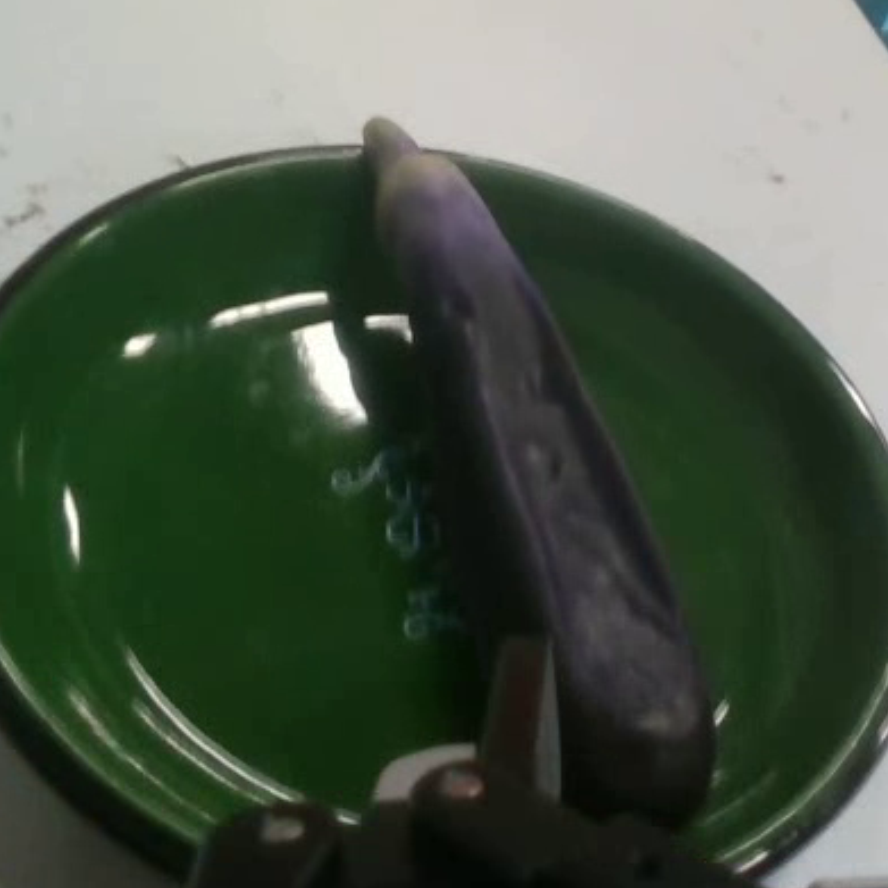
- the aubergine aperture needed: 4 cm.
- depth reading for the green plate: 31 cm.
